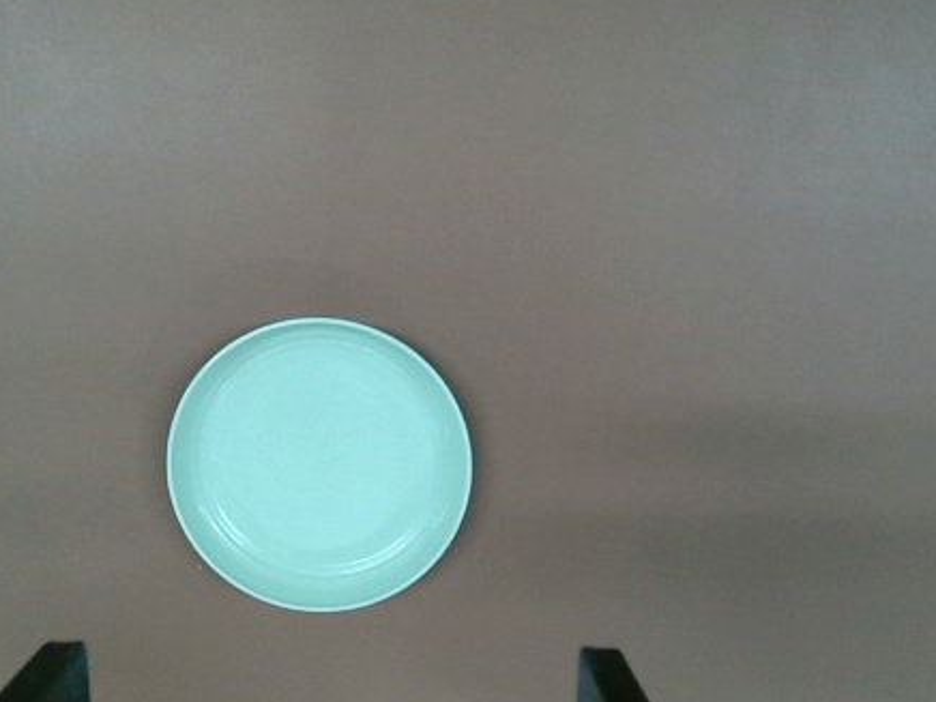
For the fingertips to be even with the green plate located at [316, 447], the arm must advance 392 millimeters.
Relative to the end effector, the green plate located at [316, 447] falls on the left.
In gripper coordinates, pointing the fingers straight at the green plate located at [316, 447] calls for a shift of 39 millimeters to the left and 42 millimeters down.
